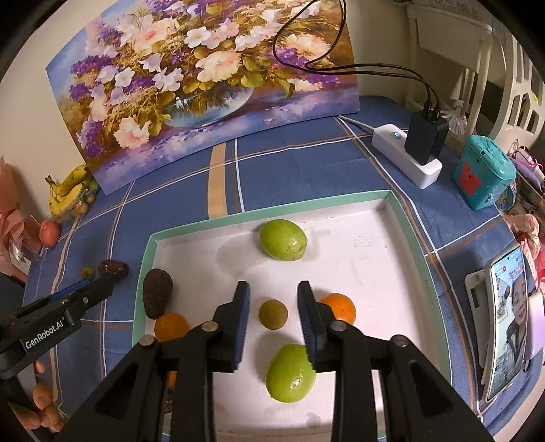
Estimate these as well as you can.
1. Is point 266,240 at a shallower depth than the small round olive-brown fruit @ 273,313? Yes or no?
no
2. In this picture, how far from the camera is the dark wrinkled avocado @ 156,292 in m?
0.186
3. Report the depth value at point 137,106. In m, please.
0.268
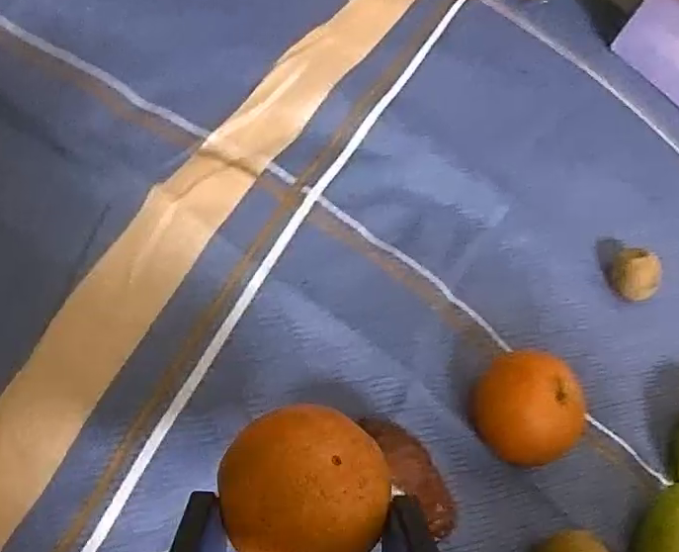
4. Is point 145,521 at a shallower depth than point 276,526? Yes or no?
no
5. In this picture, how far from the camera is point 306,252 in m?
0.207
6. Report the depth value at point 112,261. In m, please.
0.180
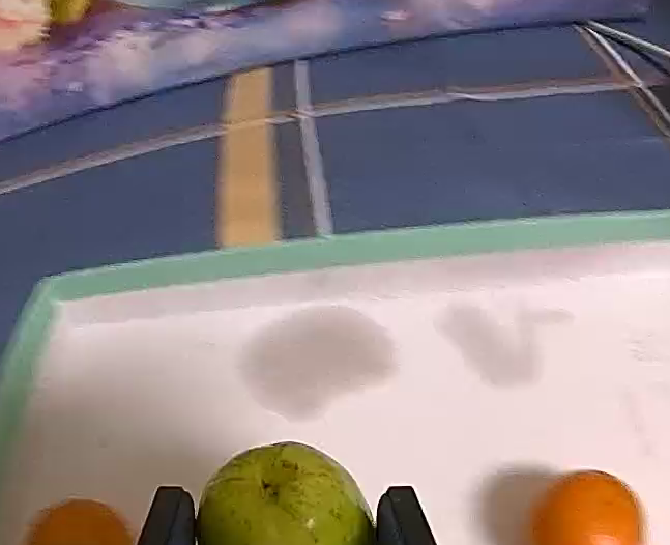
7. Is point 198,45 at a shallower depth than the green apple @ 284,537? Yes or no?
no
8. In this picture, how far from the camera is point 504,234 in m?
0.234
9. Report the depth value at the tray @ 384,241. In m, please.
0.238
